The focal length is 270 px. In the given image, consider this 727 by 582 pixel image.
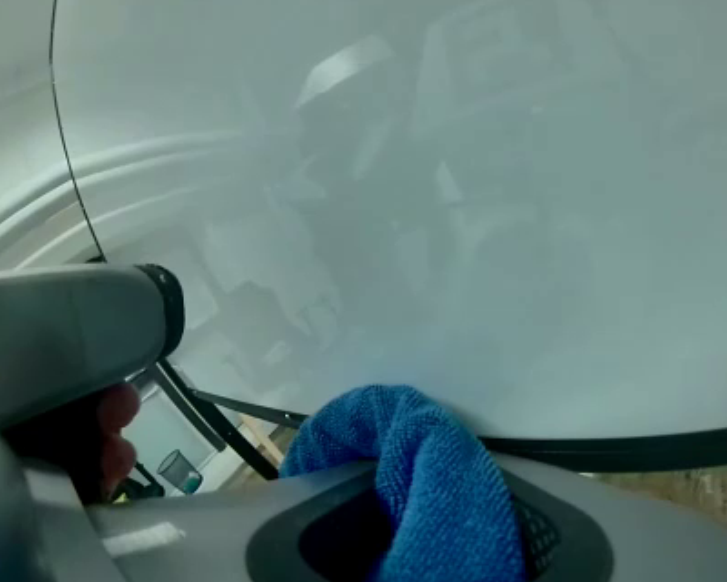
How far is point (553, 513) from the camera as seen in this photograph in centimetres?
4.7

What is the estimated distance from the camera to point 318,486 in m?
0.078

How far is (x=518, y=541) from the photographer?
0.166ft

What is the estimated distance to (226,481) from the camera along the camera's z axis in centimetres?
167.0

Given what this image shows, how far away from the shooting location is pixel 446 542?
54 millimetres

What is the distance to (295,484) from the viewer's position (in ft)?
0.260

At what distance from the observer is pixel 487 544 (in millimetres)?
51

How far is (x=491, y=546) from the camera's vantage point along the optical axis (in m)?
0.050

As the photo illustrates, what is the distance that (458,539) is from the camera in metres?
0.054
